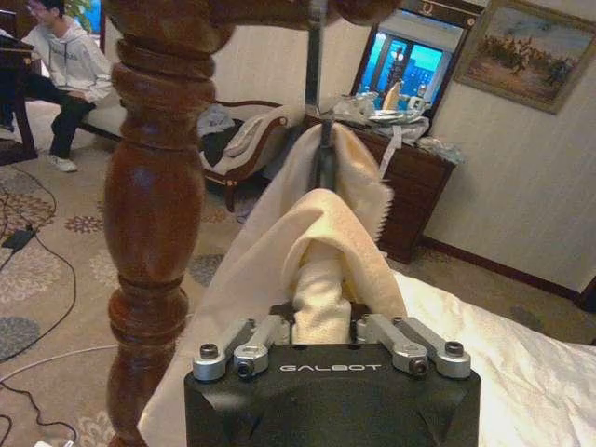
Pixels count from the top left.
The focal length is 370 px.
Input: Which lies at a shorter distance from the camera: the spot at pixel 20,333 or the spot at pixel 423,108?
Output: the spot at pixel 20,333
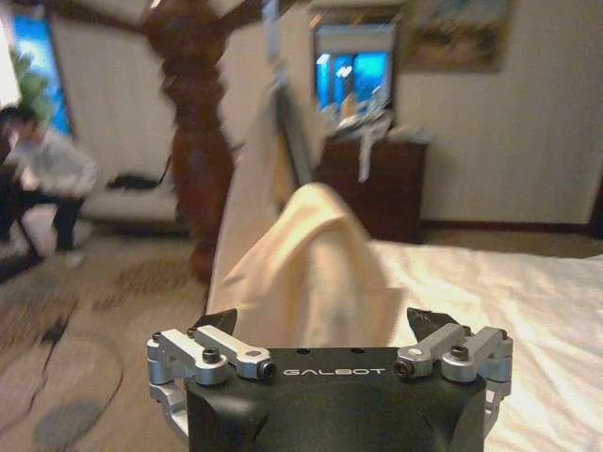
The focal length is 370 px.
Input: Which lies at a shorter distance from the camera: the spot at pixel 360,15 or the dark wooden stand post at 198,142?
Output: the dark wooden stand post at 198,142
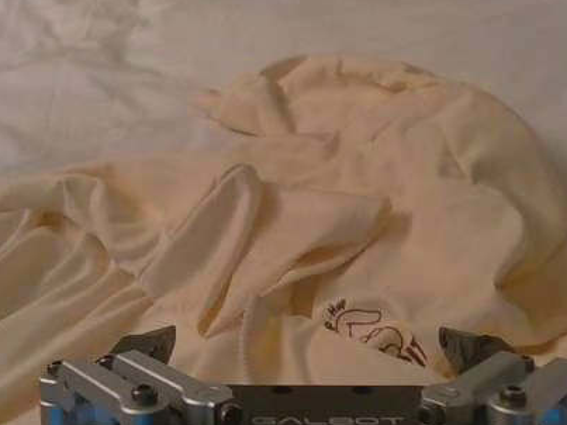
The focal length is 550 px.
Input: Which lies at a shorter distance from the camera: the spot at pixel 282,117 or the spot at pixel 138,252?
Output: the spot at pixel 138,252
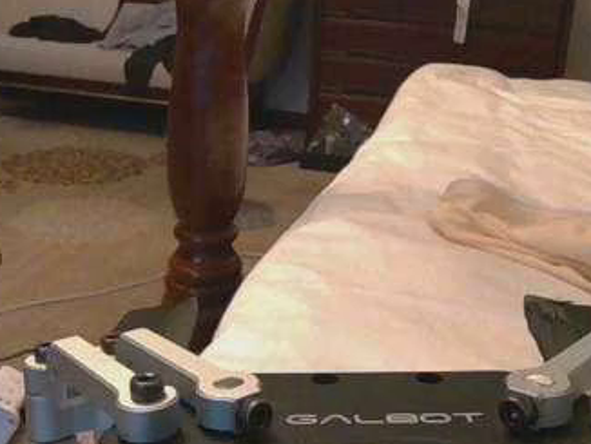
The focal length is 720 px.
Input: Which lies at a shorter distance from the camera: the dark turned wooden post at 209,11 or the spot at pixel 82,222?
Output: the dark turned wooden post at 209,11
